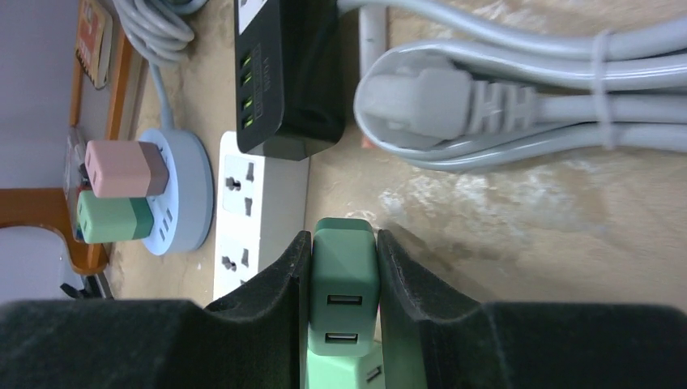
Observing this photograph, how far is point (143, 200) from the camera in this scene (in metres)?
0.302

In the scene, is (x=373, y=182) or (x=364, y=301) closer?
(x=364, y=301)

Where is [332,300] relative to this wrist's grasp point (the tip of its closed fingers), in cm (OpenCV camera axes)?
(-0.4, 1.9, -2.9)

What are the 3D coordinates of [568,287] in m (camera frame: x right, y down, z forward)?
(0.076, 0.030, 0.122)

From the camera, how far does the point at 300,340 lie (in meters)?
0.092

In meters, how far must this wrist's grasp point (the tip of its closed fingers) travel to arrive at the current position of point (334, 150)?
0.061

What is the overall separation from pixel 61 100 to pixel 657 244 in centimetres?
73.3

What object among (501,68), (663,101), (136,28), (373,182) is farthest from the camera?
(136,28)

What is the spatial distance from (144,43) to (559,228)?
0.310 m

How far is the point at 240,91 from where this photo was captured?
0.172 m

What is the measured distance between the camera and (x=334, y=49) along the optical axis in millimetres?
158

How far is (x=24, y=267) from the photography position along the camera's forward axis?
0.680 meters

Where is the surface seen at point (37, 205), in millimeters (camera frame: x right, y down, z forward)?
(-468, 8, 520)

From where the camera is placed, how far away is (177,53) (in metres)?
0.289

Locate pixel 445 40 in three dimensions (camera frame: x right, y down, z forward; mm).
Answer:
(32, -53, 116)

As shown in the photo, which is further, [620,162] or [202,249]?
[202,249]

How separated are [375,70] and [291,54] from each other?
0.134ft

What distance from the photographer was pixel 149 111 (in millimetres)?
369

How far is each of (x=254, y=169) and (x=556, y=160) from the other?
5.58 inches

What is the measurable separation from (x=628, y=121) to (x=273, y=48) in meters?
0.126

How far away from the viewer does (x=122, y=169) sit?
0.249 meters

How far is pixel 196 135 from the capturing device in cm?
29.8

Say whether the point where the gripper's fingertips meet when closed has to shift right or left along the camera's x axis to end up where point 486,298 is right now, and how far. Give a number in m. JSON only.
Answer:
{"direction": "right", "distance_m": 0.057}

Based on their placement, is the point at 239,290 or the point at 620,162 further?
the point at 620,162

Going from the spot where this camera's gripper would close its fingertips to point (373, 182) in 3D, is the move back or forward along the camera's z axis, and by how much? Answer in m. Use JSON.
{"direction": "forward", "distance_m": 0.027}

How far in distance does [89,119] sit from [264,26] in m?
0.452

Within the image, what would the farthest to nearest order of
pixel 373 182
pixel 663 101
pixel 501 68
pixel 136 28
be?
1. pixel 136 28
2. pixel 373 182
3. pixel 501 68
4. pixel 663 101
